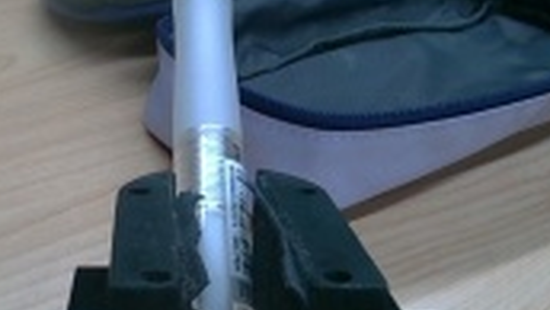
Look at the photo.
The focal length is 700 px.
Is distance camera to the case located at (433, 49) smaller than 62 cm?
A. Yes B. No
A.
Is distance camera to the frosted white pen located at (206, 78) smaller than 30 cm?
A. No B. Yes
B.
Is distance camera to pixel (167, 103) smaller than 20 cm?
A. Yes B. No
B.
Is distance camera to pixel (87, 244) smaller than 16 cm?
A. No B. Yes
A.
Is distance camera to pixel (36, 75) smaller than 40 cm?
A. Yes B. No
A.
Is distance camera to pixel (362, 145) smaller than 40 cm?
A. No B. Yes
B.
